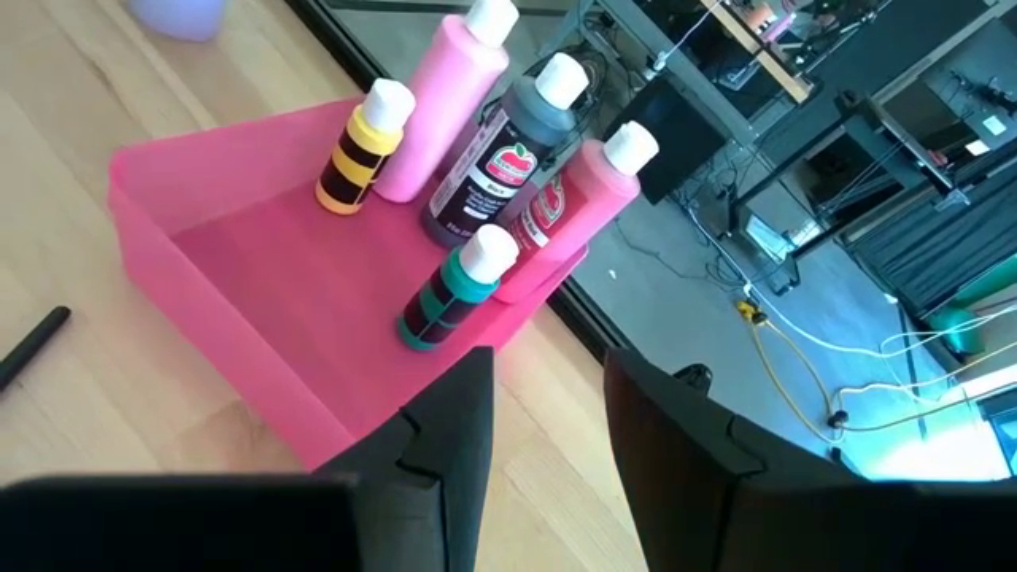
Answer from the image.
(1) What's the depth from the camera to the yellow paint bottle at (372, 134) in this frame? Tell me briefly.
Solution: Somewhere near 31.9 centimetres.
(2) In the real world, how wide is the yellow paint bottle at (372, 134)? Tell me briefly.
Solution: I'd put it at 3.1 centimetres.
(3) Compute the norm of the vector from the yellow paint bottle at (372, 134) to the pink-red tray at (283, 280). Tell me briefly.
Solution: Best guess: 10.5 centimetres.
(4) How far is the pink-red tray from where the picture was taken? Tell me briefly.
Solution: Roughly 31.3 centimetres.
